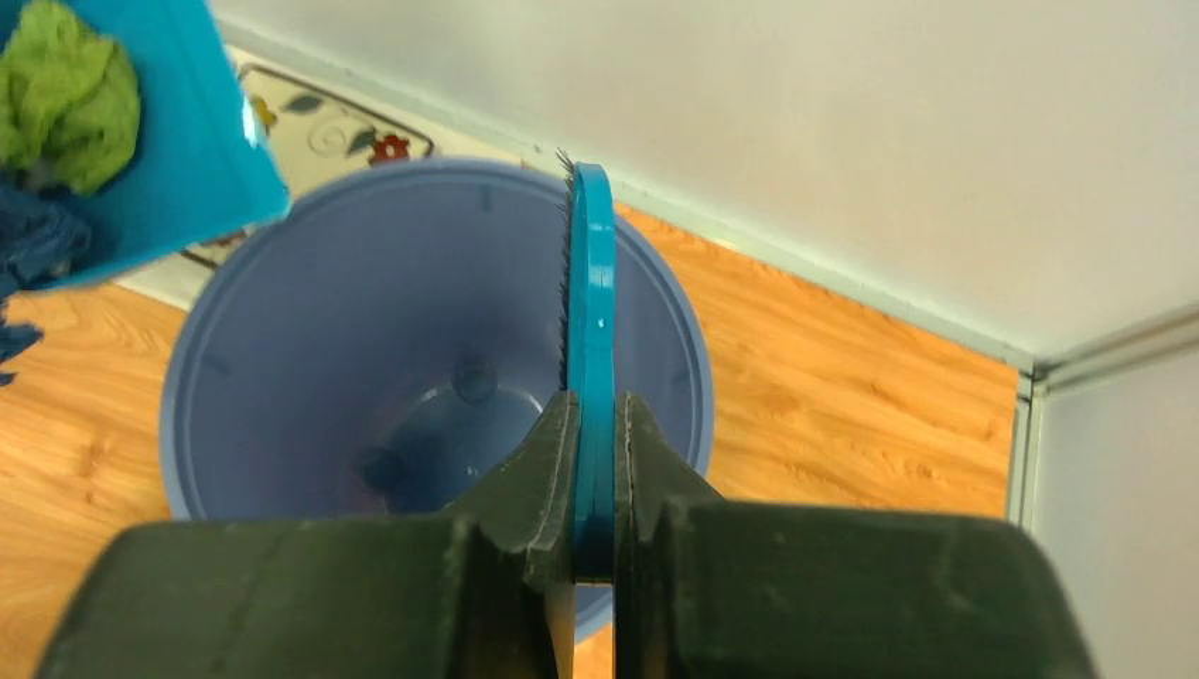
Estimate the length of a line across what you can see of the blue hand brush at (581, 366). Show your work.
Real size ≈ 1.1 cm
Opposite edges: (563, 367), (612, 366)
Apparent size = √((612 - 563)² + (367 - 366)²) = 49 px
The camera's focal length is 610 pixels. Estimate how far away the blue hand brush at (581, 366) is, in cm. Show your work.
Depth = focal length · real size / apparent size = 610 · 1.1 / 49 = 13.7 cm
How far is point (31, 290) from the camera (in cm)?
20.6
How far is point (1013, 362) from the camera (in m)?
0.660
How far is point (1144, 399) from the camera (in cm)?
55.8
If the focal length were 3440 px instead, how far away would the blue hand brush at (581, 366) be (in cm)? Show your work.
Depth = focal length · real size / apparent size = 3440 · 1.1 / 49 = 77.2 cm
